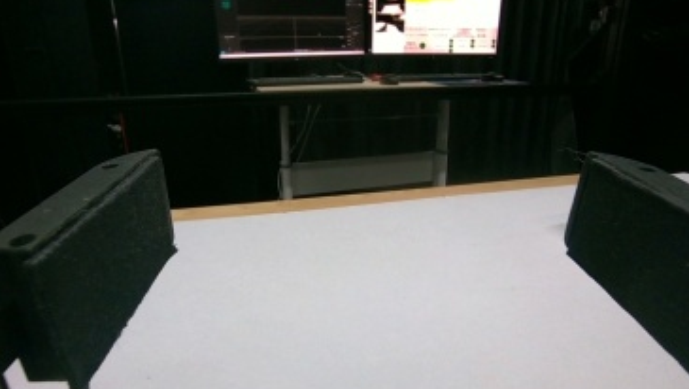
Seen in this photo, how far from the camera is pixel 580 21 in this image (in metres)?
2.129

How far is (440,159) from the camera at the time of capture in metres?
1.984

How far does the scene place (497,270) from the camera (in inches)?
13.19

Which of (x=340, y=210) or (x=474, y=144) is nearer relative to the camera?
(x=340, y=210)

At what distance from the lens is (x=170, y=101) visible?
104.8 centimetres

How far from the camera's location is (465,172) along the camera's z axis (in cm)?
238.8

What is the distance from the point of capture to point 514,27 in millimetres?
2096

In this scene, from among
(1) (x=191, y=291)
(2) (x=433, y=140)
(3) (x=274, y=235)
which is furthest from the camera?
(2) (x=433, y=140)

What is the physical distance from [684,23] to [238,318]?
129.3 cm

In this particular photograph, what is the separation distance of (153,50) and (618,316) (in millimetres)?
2054

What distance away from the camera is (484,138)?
7.640 ft

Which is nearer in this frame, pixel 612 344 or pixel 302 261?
pixel 612 344

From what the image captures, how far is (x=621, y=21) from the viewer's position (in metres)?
1.028

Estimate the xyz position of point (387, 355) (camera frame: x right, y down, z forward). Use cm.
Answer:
(2.5, 9.3, 23.8)

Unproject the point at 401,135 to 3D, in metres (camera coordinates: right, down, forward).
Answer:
(0.303, -0.319, 2.191)

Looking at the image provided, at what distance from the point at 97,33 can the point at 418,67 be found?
52.40 inches

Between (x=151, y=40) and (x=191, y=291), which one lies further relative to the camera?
(x=151, y=40)

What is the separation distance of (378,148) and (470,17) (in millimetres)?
767

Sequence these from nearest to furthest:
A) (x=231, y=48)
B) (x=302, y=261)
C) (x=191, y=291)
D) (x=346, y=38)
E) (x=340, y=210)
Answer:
(x=191, y=291) → (x=302, y=261) → (x=340, y=210) → (x=231, y=48) → (x=346, y=38)

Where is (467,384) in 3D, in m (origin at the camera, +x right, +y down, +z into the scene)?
(0.064, 0.099, 0.218)

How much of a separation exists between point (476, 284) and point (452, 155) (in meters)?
2.121

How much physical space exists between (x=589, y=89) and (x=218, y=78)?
1.521 m

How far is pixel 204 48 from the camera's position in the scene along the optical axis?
187.3 cm
